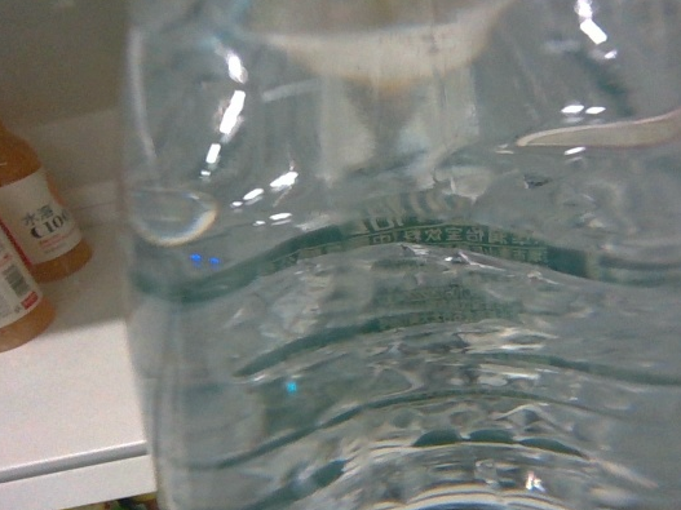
Measure how far the spot at <45, 393> and the white shelf at pixel <60, 420> are from each other.
Around 3.8 centimetres
The white shelf at pixel <60, 420> — depth?
Around 36.8 centimetres
Determine the distance from the spot at <44, 324> to the spot at <9, 251>.
Around 7.0 centimetres
Tell me which of the spot at <63, 257> and the spot at <85, 417> is more distant from the lens.
The spot at <63, 257>
